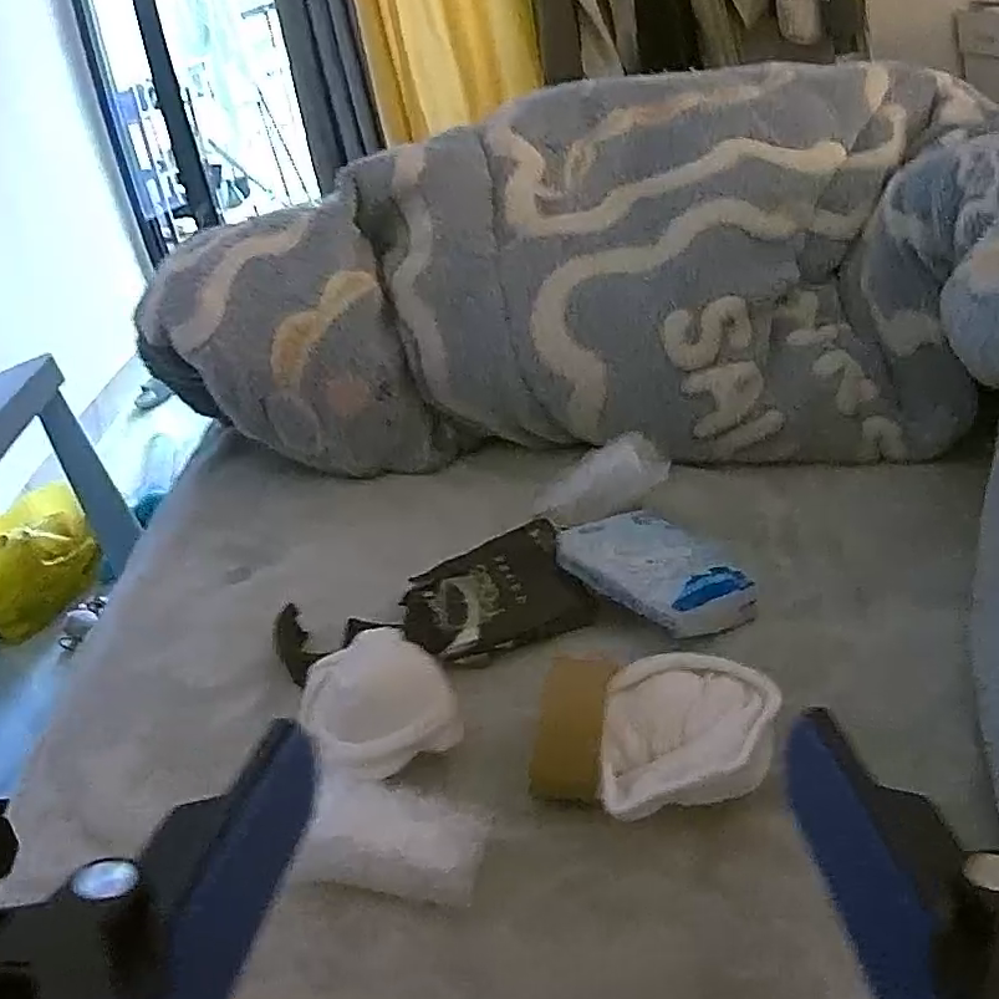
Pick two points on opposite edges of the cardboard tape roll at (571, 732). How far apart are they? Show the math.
Actual size ≈ 4.8 cm
Edges: (559, 802), (584, 655)
Apparent size = √((584 - 559)² + (802 - 655)²) = 149 px
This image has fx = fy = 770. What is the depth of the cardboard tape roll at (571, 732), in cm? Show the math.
Depth = focal length · actual size / apparent size = 770 · 4.8 / 149 = 24.8 cm
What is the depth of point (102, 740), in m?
0.291
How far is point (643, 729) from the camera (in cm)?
22.7
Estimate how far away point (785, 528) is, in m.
0.360
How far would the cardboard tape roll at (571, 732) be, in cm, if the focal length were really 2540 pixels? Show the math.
Depth = focal length · actual size / apparent size = 2540 · 4.8 / 149 = 81.8 cm
